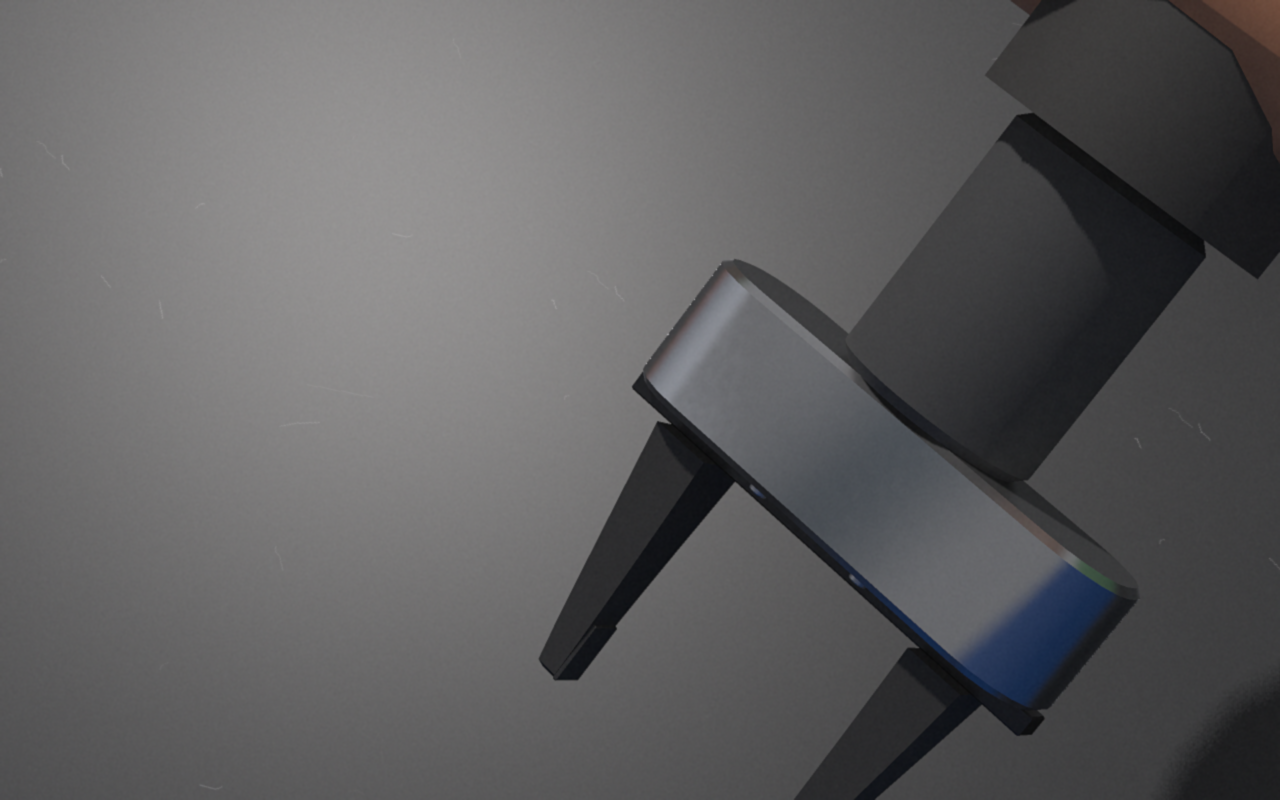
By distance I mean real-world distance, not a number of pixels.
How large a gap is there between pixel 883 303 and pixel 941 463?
4.2 cm

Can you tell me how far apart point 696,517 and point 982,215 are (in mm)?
114

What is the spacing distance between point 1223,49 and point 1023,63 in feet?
0.155

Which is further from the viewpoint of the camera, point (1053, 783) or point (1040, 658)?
point (1053, 783)

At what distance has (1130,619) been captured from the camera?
77.1cm

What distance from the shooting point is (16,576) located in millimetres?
778

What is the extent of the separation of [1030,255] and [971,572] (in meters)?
0.074

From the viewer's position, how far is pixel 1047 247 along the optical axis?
534 mm

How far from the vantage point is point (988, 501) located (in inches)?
21.17

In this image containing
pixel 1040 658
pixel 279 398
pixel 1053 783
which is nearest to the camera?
pixel 1040 658

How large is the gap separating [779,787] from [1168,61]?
315mm

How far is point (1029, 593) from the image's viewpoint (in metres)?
0.532

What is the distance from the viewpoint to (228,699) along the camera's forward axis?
2.496ft

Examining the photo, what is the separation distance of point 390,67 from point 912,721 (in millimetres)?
396

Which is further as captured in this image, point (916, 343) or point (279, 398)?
point (279, 398)

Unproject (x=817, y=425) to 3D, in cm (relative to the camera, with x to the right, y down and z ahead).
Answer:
(4.2, 0.6, 55.9)

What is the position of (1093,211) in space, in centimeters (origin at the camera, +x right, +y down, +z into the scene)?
(10.3, -4.3, 53.1)

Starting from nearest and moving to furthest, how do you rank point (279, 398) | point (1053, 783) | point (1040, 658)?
point (1040, 658) < point (1053, 783) < point (279, 398)

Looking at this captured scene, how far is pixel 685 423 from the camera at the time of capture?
0.576m

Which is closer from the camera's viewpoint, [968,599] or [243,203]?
[968,599]

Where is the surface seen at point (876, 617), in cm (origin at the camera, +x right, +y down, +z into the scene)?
(7.8, 7.2, 77.2)

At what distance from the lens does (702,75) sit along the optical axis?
0.857 metres

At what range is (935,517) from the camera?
1.782 feet
